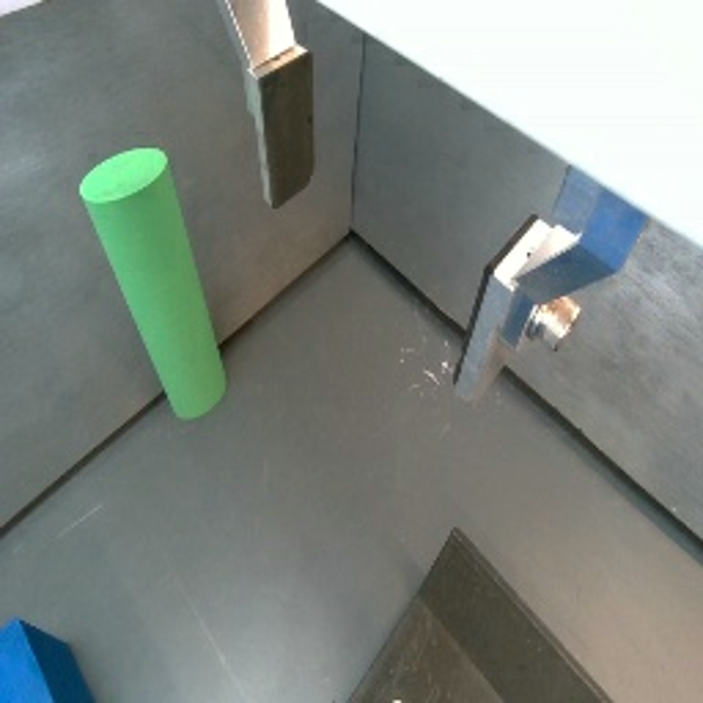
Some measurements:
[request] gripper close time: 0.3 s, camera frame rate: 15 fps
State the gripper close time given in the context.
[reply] 0.3 s
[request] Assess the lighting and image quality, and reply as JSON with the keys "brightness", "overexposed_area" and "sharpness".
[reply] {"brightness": "well lit", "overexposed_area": "top right", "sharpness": "slightly soft"}
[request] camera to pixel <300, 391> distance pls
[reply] ~33.6 cm.
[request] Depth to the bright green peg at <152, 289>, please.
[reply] ~24.5 cm.
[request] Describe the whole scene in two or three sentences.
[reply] The view looks down into the corner of a grey, metal-looking bin with scuffed surfaces. A green cylinder leans near the left wall, part of a blue object shows at the bottom left, and a dark angular object sits at the bottom. Two gripper fingers reach in from the top and the right.
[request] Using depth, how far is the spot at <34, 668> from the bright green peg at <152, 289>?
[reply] ~15.1 cm.
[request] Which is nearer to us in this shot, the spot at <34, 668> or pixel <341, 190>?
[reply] The spot at <34, 668>.
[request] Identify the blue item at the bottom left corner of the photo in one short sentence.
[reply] It is a solid blue object with flat faces, probably a block, only partly in view.
